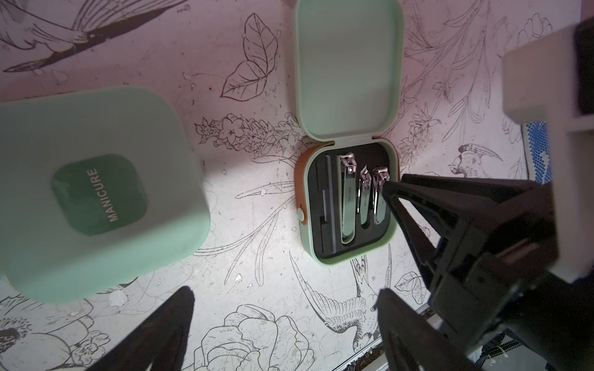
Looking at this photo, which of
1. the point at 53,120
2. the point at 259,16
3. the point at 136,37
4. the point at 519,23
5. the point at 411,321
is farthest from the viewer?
the point at 519,23

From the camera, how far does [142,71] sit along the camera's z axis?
0.142 meters

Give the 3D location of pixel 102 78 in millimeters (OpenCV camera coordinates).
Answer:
(-120, -64, 135)

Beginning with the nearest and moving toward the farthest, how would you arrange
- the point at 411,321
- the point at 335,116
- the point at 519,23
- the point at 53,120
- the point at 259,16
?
1. the point at 411,321
2. the point at 53,120
3. the point at 259,16
4. the point at 335,116
5. the point at 519,23

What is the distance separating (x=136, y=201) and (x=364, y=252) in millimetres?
201

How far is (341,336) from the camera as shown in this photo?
0.788ft

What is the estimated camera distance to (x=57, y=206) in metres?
0.114

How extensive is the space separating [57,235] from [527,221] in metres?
0.253

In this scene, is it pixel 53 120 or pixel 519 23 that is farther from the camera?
pixel 519 23

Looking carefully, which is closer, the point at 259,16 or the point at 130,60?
the point at 130,60

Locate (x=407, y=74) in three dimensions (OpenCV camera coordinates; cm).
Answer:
(13.1, -10.9, 22.6)

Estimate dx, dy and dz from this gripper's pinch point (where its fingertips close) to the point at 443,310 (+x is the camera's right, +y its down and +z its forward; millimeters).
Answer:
(88, 17, 21)

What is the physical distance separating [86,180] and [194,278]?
0.101 metres

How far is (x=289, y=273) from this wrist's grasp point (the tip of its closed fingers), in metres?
0.116

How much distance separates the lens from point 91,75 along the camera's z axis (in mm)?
133

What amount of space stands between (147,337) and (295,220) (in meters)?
0.145

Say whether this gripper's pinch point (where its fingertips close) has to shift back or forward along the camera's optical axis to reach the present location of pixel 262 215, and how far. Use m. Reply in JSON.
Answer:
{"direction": "forward", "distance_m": 0.093}

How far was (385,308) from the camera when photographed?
0.087 m

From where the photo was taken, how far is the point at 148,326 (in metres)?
0.071

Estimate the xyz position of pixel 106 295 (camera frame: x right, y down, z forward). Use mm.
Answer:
(-132, 78, 152)

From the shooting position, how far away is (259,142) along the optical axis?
0.583 feet

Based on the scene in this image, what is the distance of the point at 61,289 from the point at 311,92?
0.702 ft

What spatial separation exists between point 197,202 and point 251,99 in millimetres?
87

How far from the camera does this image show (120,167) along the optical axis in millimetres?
122

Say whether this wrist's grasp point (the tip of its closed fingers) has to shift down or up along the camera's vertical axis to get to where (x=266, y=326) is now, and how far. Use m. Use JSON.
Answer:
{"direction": "down", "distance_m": 0.082}

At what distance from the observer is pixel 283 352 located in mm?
214

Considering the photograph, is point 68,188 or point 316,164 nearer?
point 68,188
